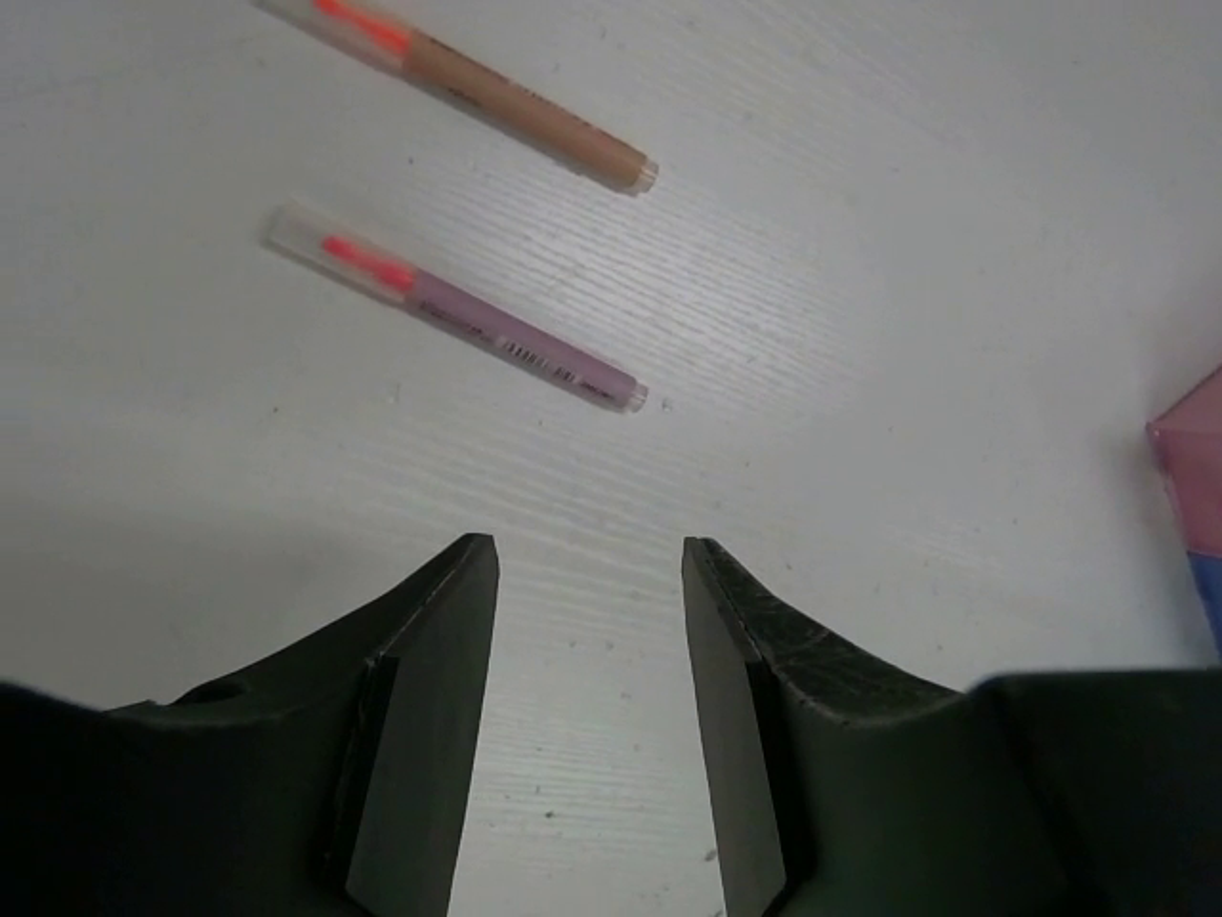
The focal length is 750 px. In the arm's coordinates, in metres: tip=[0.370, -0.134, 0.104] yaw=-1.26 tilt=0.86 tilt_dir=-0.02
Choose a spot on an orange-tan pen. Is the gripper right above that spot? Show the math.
Orange-tan pen: at (363, 29)
Spot straight below the gripper: (495, 495)
Error right in the image ≈ -0.035 m
Error up in the image ≈ 0.132 m
Image right, in the arm's axes = (cos(yaw), sin(yaw)) = (cos(-1.26), sin(-1.26)) = (0.306, -0.952)
Image up, in the arm's axes = (-sin(yaw), cos(yaw)) = (0.952, 0.306)
Move = error right × image right + error up × image up = -0.035 × (0.306, -0.952) + 0.132 × (0.952, 0.306) = (0.115, 0.074) m
Goal = tip + move = (0.370, -0.134) + (0.115, 0.074) = (0.485, -0.060) m
Distance to move = √(0.115² + 0.074²) = 0.137 m
Lined up (within 0.02 m)? 0.137 ≥ 0.02, so no
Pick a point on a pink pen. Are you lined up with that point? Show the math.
Pink pen: at (308, 237)
Spot straight below the gripper: (495, 495)
Error right in the image ≈ -0.051 m
Error up in the image ≈ 0.075 m
Image right, in the arm's axes = (cos(yaw), sin(yaw)) = (cos(-1.26), sin(-1.26)) = (0.306, -0.952)
Image up, in the arm's axes = (-sin(yaw), cos(yaw)) = (0.952, 0.306)
Move = error right × image right + error up × image up = -0.051 × (0.306, -0.952) + 0.075 × (0.952, 0.306) = (0.056, 0.072) m
Goal = tip + move = (0.370, -0.134) + (0.056, 0.072) = (0.426, -0.062) m
Distance to move = √(0.056² + 0.072²) = 0.091 m
Lined up (within 0.02 m)? 0.091 ≥ 0.02, so no
